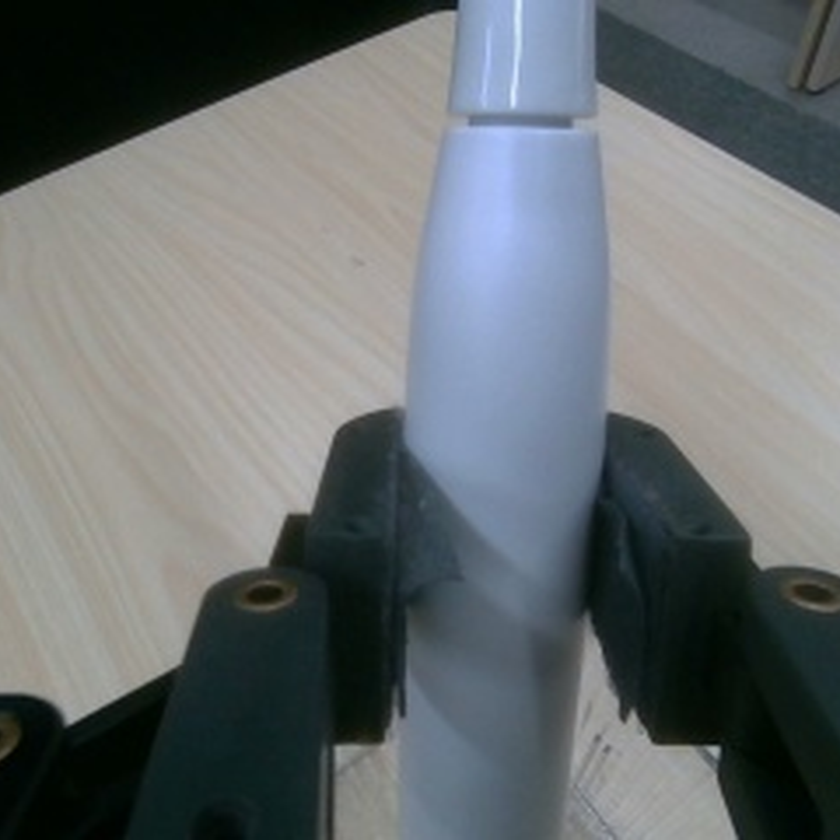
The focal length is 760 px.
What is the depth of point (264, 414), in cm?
32.6
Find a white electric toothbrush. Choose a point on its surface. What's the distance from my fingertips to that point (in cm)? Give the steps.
Where the fingertips would meet: pixel (482, 464), depth ~ 11.2 cm
White electric toothbrush: pixel (509, 344), depth ~ 8.3 cm
Forward = object depth - fingertip depth = 8.3 - 11.2 = -2.9 cm
Right of the fingertips ~ 0.1 cm
Down from the fingertips ~ -1.5 cm
Total distance = sqrt(forward**2 + right**2 + down**2) = sqrt((-2.9)**2 + 0.1**2 + (-1.5)**2) = 3.3 cm
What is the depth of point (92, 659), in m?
0.27
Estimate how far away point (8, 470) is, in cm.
31.8
